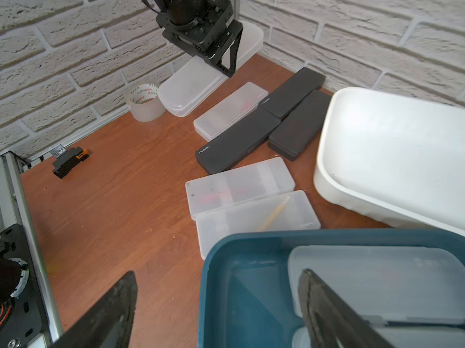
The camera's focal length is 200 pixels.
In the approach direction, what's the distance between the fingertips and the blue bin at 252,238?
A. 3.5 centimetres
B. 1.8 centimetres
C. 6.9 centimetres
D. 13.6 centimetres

D. 13.6 centimetres

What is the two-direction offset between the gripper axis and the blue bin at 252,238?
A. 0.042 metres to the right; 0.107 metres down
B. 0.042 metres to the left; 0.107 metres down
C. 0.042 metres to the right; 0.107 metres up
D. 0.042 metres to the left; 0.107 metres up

A. 0.042 metres to the right; 0.107 metres down

